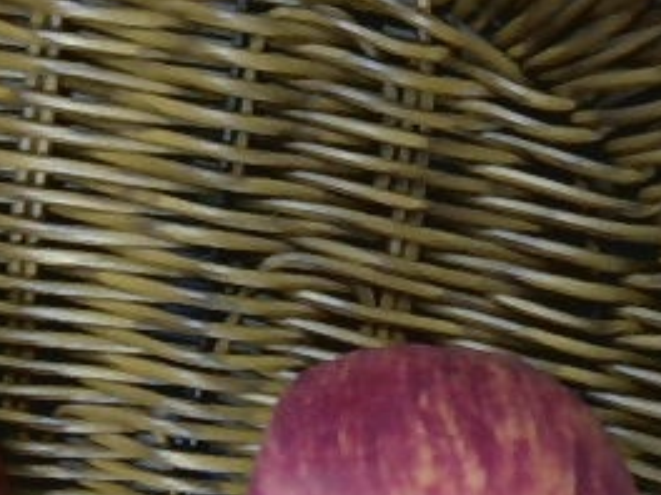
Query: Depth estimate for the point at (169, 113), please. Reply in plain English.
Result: The camera is separated from the point at (169, 113) by 7.7 inches.
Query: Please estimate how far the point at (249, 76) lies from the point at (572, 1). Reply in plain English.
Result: Measured point to point, the point at (249, 76) and the point at (572, 1) are 2.1 inches apart.
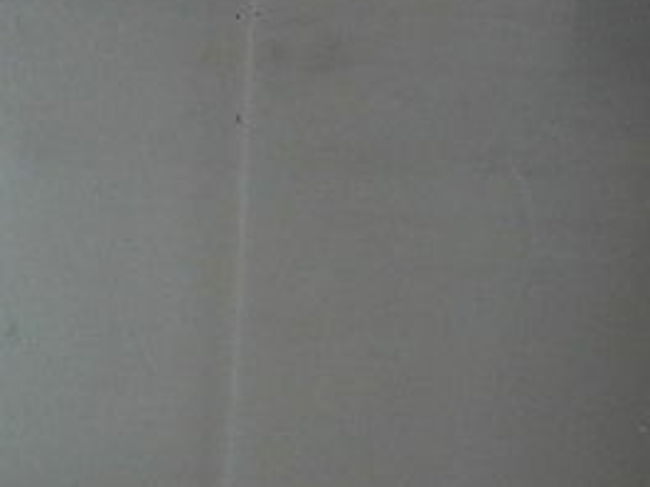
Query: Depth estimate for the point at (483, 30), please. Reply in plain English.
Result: The camera is separated from the point at (483, 30) by 16.6 inches.
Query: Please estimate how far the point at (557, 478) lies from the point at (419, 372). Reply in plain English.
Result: Measured point to point, the point at (557, 478) and the point at (419, 372) are 2.8 inches apart.
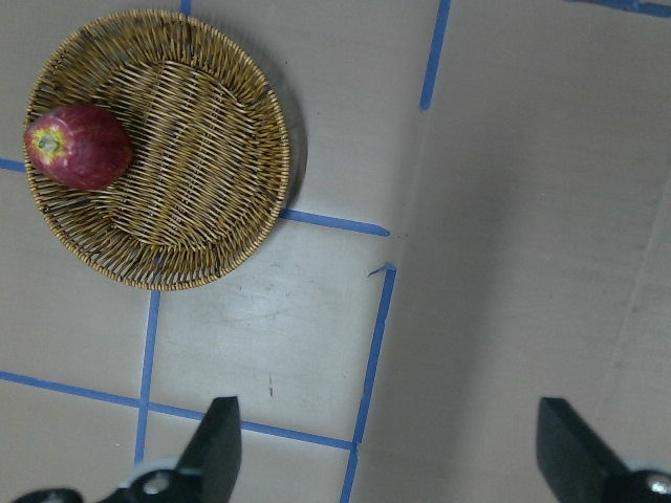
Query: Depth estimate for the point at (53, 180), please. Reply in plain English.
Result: The camera is separated from the point at (53, 180) by 16.7 inches.
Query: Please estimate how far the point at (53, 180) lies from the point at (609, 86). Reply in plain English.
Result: Measured point to point, the point at (53, 180) and the point at (609, 86) are 20.0 inches apart.
